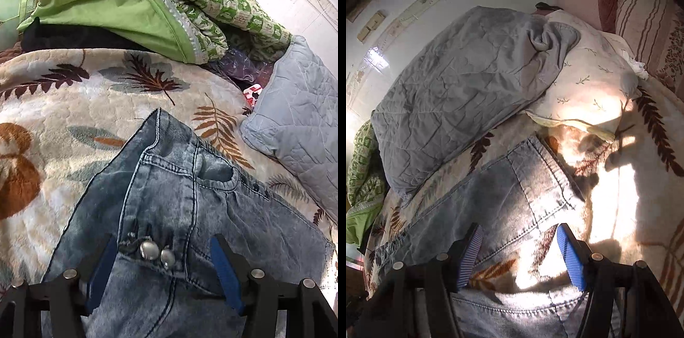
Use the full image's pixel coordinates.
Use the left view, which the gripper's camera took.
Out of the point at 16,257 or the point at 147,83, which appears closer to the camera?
the point at 16,257

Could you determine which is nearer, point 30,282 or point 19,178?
point 30,282

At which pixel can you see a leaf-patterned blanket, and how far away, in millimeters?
(10, 126), 145 millimeters

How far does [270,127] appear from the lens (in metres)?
0.352

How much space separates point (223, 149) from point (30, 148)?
11.24 inches

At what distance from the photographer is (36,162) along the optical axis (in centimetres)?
15.8

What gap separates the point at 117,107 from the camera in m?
0.253

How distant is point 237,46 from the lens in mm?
465

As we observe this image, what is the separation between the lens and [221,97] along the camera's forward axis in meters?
0.396

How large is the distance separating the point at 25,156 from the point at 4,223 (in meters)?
0.072

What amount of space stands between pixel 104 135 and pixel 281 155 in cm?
37.4

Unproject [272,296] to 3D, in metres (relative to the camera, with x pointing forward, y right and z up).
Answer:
(0.054, 0.043, -0.050)

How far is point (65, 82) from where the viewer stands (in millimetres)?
232

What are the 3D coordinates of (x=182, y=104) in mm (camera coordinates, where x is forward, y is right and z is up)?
(324, 25, 117)

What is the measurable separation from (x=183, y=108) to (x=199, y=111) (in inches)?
1.41

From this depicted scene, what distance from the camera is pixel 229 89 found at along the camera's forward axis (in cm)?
42.0

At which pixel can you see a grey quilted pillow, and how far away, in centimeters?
(312, 138), 33.2 centimeters

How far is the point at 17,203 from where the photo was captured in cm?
13.1
